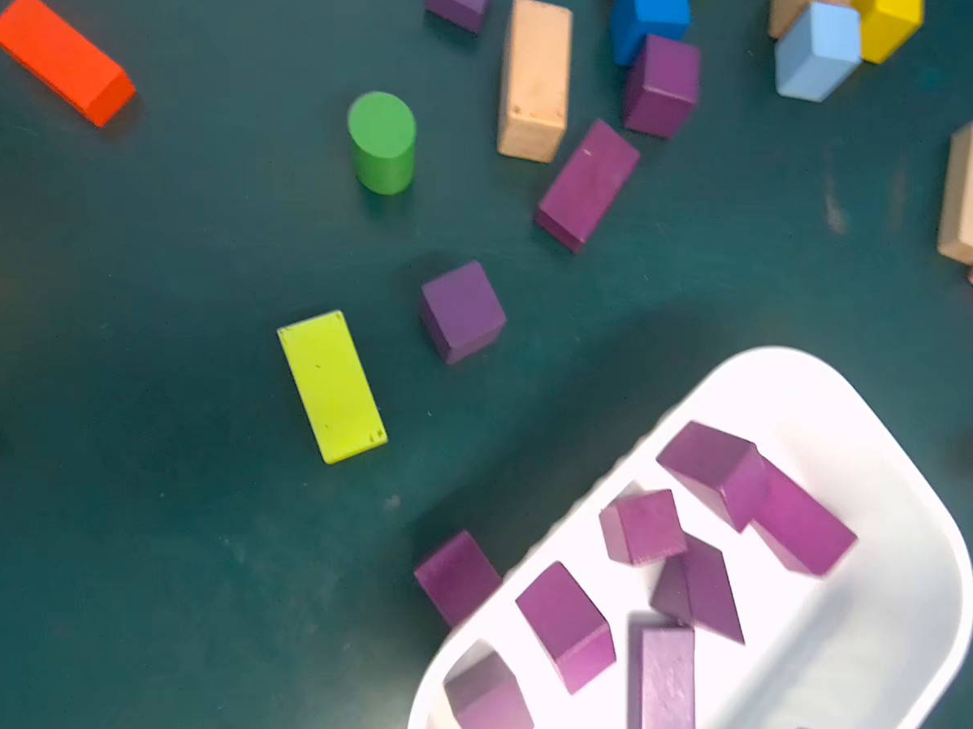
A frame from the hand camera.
The estimated width of one of the stray bricks is 3.0 cm.
The estimated width of the green cylinder is 2.7 cm.
Weighing the bin against the lone brick for camera distance, the nearer is the lone brick.
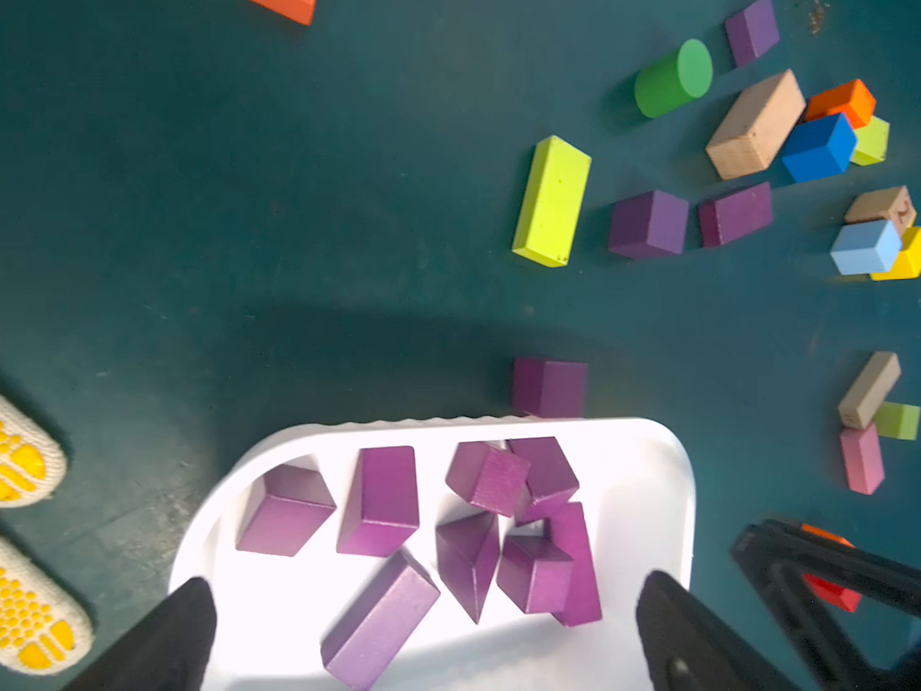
Weighing the white tray against the neighbour brick near [738, 216] for camera distance, the nearer is the white tray.
